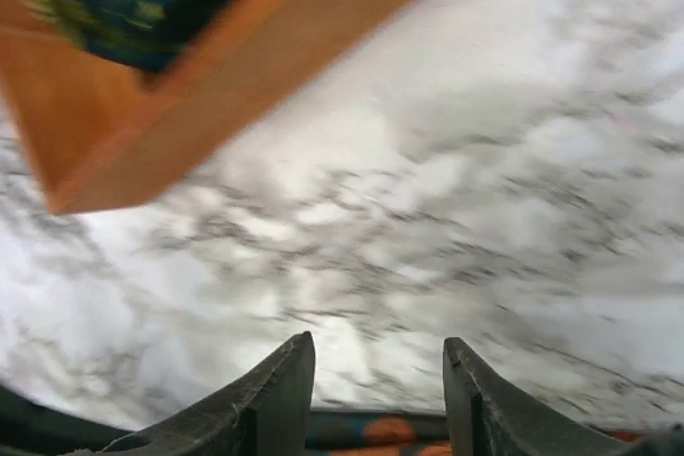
**Determine whether the gripper is lined up with the wooden tray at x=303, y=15 to a tolerance of 4.1 centimeters.**
No.

**How much reach is still needed along the approach axis to get level with the wooden tray in centimeters? A rough figure will do.**
7 centimeters.

